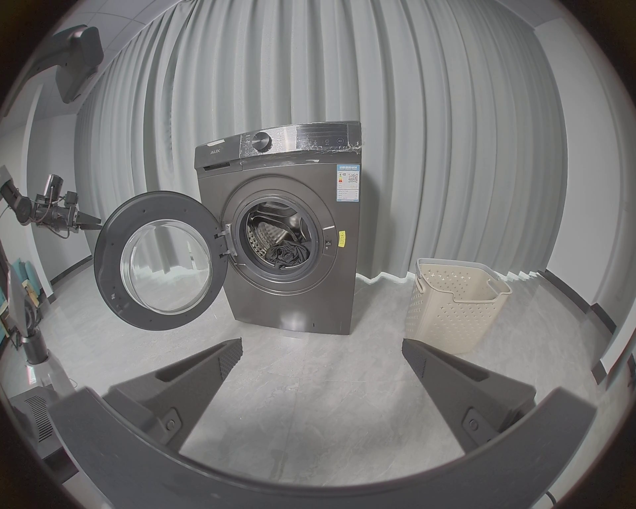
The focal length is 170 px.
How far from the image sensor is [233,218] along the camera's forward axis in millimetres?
593

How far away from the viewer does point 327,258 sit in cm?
60.0

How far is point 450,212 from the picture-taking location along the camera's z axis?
0.923m

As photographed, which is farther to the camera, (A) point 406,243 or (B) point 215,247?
(A) point 406,243

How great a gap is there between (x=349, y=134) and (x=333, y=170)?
11.5cm

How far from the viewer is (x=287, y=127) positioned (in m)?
0.437

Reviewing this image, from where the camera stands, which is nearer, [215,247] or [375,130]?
[215,247]

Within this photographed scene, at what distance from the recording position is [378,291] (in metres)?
1.074

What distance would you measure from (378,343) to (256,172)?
85.1cm

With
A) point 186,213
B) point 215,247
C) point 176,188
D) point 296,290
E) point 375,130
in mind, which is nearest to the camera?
point 186,213

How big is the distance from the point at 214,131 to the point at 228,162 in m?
0.724

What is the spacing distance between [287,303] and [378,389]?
0.499 metres

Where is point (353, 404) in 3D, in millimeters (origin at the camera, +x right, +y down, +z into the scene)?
(124, 521, 469)

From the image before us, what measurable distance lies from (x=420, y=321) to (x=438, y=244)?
70.2cm

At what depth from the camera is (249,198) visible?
554 mm

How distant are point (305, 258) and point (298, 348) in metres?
0.405

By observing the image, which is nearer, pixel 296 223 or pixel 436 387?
pixel 436 387

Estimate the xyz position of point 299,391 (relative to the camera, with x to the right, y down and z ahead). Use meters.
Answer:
(-0.068, 0.503, 0.523)

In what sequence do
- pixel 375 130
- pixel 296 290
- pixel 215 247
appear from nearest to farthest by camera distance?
pixel 215 247
pixel 296 290
pixel 375 130

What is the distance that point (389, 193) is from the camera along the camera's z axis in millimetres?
952

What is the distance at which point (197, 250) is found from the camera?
1.705ft

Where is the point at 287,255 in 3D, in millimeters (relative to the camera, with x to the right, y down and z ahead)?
(-136, 3, 741)

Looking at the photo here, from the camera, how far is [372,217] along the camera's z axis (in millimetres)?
1005
